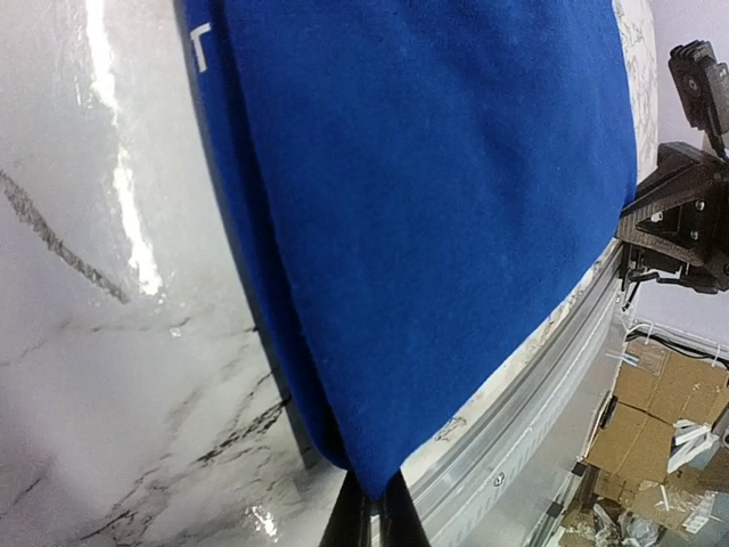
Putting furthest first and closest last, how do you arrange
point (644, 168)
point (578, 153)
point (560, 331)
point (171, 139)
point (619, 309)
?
point (619, 309), point (644, 168), point (560, 331), point (578, 153), point (171, 139)

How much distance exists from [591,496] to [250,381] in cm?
331.3

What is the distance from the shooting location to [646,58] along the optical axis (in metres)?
0.332

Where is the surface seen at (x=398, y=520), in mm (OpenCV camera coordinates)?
(5, 47, 65)

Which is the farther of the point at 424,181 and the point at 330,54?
the point at 424,181

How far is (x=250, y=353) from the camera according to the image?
7.2 centimetres

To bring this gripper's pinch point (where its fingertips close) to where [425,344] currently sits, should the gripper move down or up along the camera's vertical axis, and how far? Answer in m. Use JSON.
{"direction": "up", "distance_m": 0.037}

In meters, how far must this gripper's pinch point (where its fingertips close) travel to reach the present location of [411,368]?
0.033

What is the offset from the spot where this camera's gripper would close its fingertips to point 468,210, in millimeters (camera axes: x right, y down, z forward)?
(24, -71, 2)

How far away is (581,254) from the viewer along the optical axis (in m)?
0.160

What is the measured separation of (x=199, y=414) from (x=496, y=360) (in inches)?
3.73

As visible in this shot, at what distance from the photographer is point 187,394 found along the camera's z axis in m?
0.064

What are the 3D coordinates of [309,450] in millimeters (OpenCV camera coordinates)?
(-16, 43, 90)

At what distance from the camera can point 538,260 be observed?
0.127 meters

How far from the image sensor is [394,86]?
7.1 centimetres

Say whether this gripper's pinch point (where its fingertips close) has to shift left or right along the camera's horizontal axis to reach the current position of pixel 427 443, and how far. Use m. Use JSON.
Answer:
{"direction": "right", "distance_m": 0.020}

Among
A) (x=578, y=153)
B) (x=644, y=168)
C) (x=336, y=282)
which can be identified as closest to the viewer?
(x=336, y=282)

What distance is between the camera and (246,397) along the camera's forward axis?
0.241ft

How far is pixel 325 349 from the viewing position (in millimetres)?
76

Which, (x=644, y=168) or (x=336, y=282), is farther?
(x=644, y=168)

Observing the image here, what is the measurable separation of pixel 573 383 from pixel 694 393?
2055 millimetres

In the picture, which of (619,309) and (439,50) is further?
(619,309)

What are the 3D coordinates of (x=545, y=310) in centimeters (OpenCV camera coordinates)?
(7.0, 1.2, 14.4)

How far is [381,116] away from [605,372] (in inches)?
22.64

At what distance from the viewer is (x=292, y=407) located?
83mm

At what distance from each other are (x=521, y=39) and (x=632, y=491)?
3.104m

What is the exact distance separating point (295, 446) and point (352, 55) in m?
0.086
